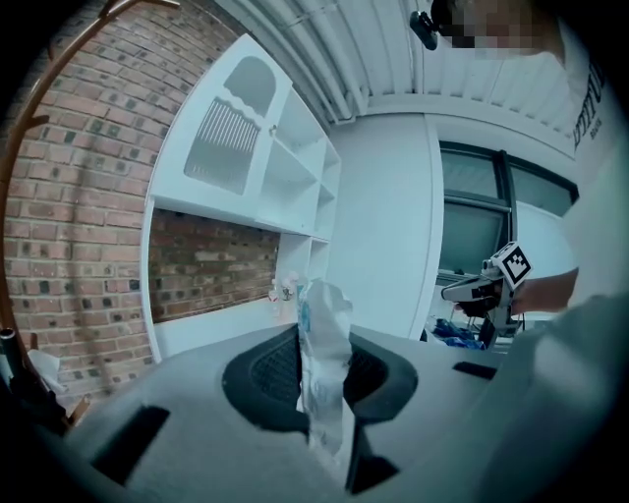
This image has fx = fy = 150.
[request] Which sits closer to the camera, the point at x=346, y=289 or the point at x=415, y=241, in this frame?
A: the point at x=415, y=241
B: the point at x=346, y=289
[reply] A
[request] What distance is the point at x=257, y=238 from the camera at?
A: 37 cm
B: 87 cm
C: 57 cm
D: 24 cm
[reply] B
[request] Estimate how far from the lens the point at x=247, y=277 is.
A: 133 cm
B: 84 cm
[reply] B
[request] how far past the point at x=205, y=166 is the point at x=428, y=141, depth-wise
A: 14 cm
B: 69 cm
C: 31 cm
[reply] B
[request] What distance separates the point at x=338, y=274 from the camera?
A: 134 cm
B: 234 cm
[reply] A
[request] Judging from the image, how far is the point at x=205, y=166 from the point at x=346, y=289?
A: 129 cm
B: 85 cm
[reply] A
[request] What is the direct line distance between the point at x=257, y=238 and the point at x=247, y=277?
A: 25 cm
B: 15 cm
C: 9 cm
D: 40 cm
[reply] A
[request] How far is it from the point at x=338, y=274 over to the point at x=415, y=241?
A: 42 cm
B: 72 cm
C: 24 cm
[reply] B
